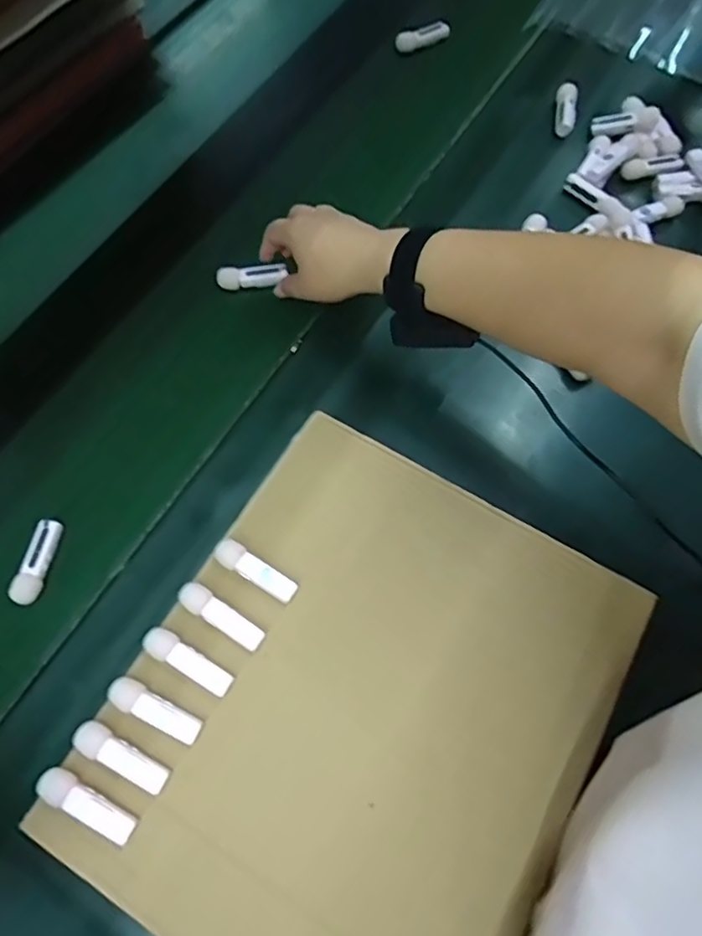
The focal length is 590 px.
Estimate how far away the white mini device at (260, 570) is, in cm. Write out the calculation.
Edges: (217, 545), (293, 596)
Actual size ~ 6.6 cm
Size in pixels = sqrt((293 - 217)**2 + (596 - 545)**2) = 92 px
Depth = focal length * actual size / size in pixels = 590 * 6.6 / 92 = 42.3 cm
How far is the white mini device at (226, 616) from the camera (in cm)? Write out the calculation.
Edges: (182, 588), (259, 645)
Actual size ~ 6.8 cm
Size in pixels = sqrt((259 - 182)**2 + (645 - 588)**2) = 96 px
Depth = focal length * actual size / size in pixels = 590 * 6.8 / 96 = 41.8 cm
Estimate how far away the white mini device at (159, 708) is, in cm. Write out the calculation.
Edges: (110, 684), (199, 734)
Actual size ~ 6.7 cm
Size in pixels = sqrt((199 - 110)**2 + (734 - 684)**2) = 102 px
Depth = focal length * actual size / size in pixels = 590 * 6.7 / 102 = 38.8 cm
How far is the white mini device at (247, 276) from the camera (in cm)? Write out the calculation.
Edges: (215, 280), (287, 274)
Actual size ~ 7.0 cm
Size in pixels = sqrt((287 - 215)**2 + (280 - 274)**2) = 72 px
Depth = focal length * actual size / size in pixels = 590 * 7.0 / 72 = 57.4 cm
